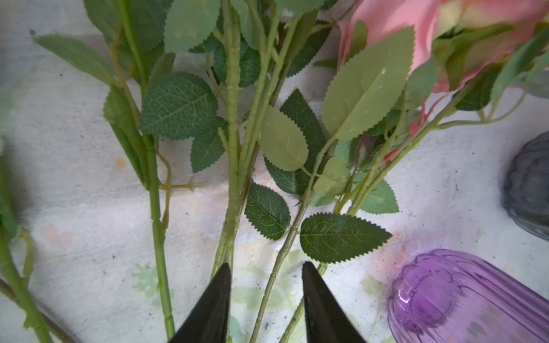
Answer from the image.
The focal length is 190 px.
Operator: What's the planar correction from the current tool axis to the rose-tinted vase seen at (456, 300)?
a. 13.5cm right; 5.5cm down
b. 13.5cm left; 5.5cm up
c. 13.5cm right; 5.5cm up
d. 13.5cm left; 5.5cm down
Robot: a. 13.5cm right; 5.5cm down
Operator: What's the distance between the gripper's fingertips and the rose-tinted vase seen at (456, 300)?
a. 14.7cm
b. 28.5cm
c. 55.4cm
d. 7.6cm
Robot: a. 14.7cm
